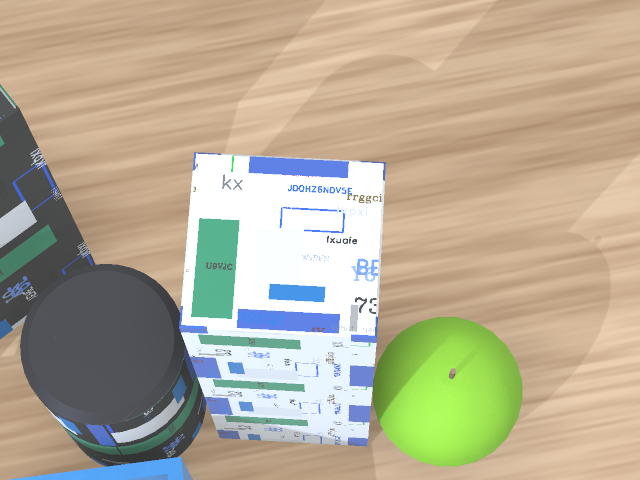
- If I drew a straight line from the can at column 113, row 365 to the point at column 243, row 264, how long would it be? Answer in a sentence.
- The distance of the can at column 113, row 365 from the point at column 243, row 264 is about 105 mm.
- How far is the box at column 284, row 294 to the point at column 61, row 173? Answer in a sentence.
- The direct distance between the box at column 284, row 294 and the point at column 61, row 173 works out to 267 mm.
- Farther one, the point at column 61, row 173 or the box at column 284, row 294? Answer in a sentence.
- When the point at column 61, row 173 and the box at column 284, row 294 are compared by camera distance, the farther is the point at column 61, row 173.
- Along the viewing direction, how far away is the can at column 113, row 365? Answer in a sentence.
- The depth at the can at column 113, row 365 is 667 mm.
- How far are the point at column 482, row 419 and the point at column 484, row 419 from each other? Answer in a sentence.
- From the point at column 482, row 419 to the point at column 484, row 419 it is 1 mm.
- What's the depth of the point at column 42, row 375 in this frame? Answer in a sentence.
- The distance from the camera to the point at column 42, row 375 is 666 mm.
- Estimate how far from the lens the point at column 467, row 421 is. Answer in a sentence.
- From where the picture was taken, the point at column 467, row 421 is about 725 mm away.
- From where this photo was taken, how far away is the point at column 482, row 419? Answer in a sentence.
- The z-distance from the camera to the point at column 482, row 419 is 726 mm.
